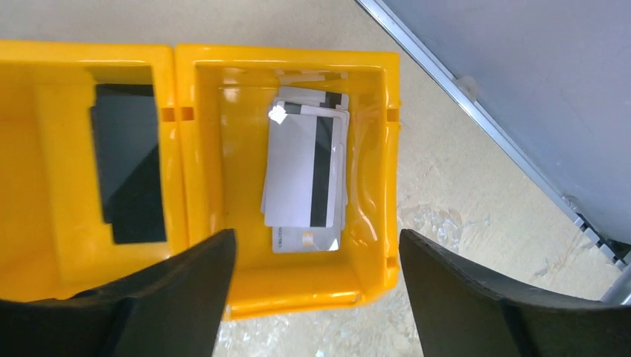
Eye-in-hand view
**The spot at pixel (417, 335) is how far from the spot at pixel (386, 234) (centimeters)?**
16.1

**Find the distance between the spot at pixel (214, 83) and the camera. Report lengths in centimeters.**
21.5

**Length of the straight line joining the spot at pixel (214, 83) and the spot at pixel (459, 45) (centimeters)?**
18.5

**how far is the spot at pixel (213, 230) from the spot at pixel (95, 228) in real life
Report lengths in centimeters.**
11.0

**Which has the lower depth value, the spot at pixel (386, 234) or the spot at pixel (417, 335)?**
spot at pixel (386, 234)

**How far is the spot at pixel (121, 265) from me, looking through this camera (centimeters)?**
24.1

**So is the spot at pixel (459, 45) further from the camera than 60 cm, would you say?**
No.

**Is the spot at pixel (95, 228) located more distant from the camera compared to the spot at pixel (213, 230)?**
Yes.

